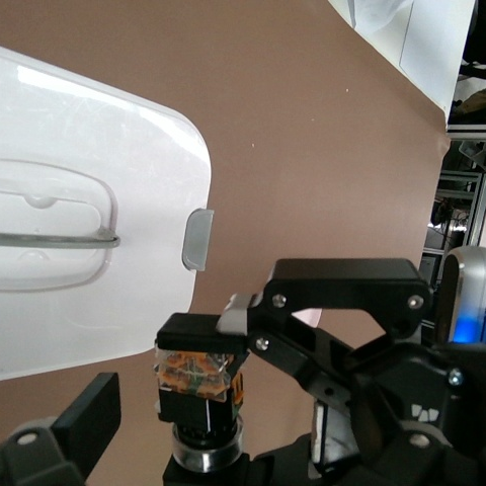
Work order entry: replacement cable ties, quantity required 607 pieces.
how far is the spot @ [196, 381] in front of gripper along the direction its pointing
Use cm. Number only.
2.3
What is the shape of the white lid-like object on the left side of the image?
It appears to be a rectangle with rounded corners.
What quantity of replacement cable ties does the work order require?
The work order requires 607 pieces.
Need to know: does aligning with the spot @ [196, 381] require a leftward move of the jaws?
Yes
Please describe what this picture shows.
The picture shows black robotic gripper parts above a brown surface, with a glossy white lid-like object bearing a grey handle on the left and assorted equipment in the background on the right.
